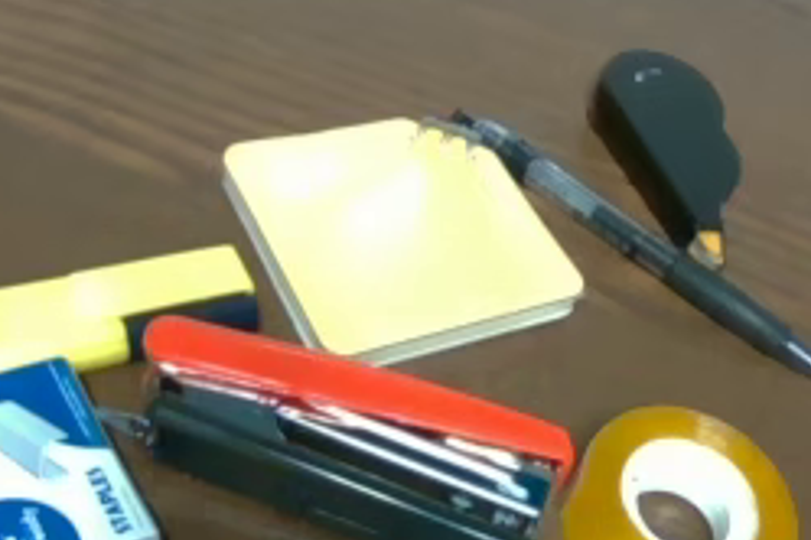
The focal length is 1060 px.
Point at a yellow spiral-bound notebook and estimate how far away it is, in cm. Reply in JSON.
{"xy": [412, 255], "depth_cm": 29.4}
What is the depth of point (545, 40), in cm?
40.3
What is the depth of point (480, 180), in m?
0.319
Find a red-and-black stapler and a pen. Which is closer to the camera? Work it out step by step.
Red-and-black stapler: at (421, 466), depth ≈ 24.3 cm
Pen: at (708, 294), depth ≈ 32.3 cm
Comparison: 24.3 < 32.3
Closer to the camera: red-and-black stapler
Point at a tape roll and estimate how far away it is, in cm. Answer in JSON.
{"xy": [666, 450], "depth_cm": 26.4}
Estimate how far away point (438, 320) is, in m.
0.282
